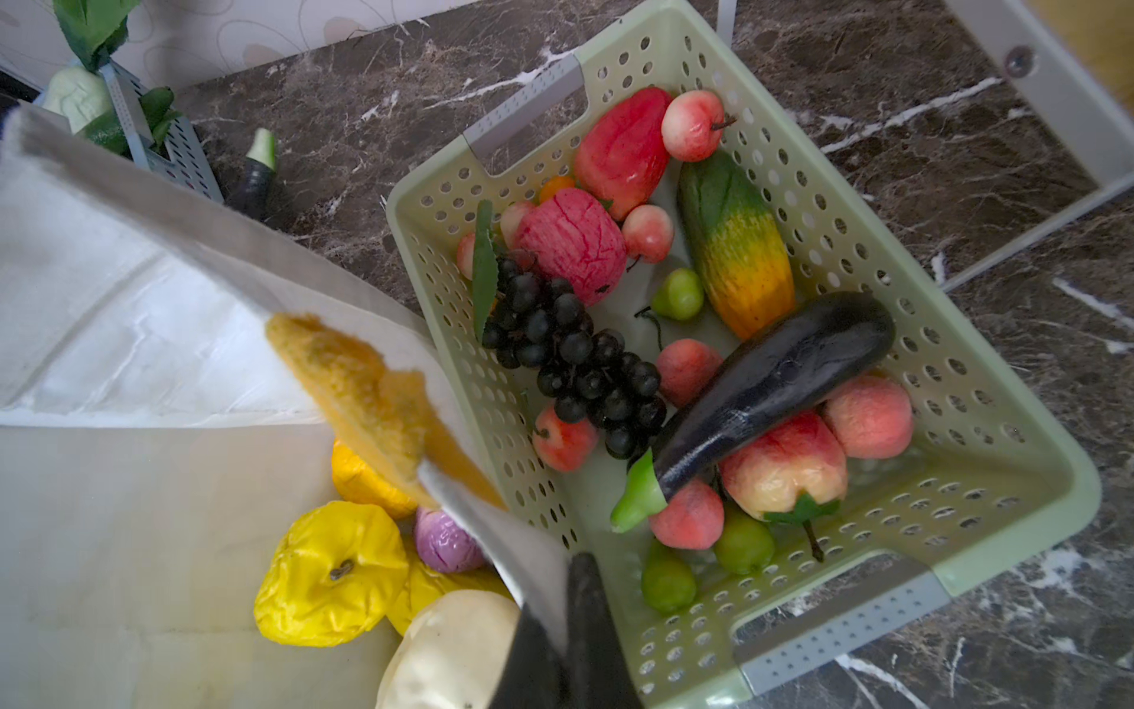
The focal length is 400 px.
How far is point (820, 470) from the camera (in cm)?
19.1
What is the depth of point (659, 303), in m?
0.261
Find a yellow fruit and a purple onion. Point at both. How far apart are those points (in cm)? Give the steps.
Yellow fruit: at (336, 577), depth ≈ 20.9 cm
Purple onion: at (450, 552), depth ≈ 22.6 cm
Gap in the image plane ≈ 5.5 cm
Depth gap = 22.6 - 20.9 = 1.7 cm
Total distance = sqrt(gap in the image plane^2 + depth gap^2) = sqrt(5.5^2 + 1.7^2) = 5.8 cm
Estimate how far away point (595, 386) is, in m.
0.221
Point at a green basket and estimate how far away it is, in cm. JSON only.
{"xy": [990, 491], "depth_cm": 16.8}
